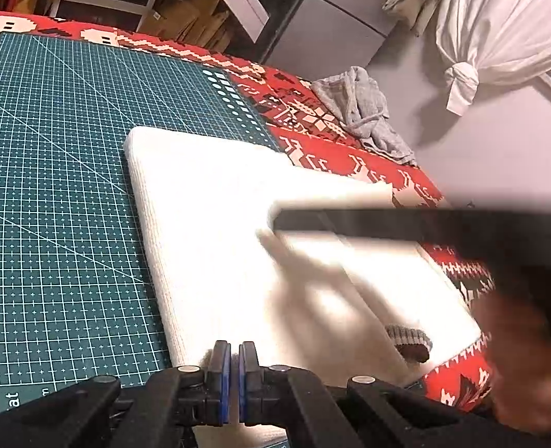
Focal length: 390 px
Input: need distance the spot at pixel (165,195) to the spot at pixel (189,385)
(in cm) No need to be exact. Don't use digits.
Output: fourteen centimetres
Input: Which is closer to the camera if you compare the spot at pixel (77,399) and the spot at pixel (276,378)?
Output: the spot at pixel (77,399)
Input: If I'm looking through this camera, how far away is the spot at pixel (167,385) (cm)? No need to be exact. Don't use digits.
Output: nine centimetres
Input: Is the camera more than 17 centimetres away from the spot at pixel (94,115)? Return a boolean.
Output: true
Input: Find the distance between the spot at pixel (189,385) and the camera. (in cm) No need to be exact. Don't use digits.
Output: ten centimetres
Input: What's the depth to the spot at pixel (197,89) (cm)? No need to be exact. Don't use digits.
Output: forty-one centimetres
